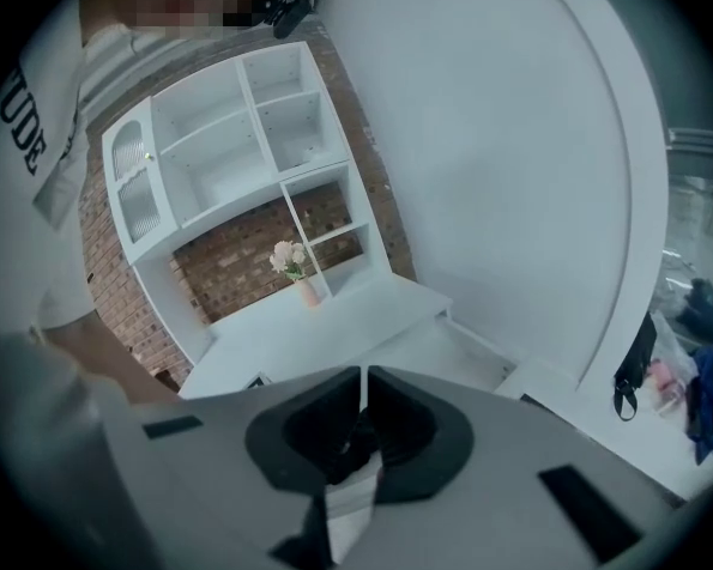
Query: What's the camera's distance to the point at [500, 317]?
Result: The point at [500, 317] lies at roughly 68.9 cm from the camera.
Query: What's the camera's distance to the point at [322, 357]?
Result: The point at [322, 357] lies at roughly 48.4 cm from the camera.
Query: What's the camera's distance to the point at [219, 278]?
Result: The point at [219, 278] lies at roughly 83.1 cm from the camera.
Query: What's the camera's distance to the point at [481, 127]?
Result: The point at [481, 127] lies at roughly 39.1 cm from the camera.
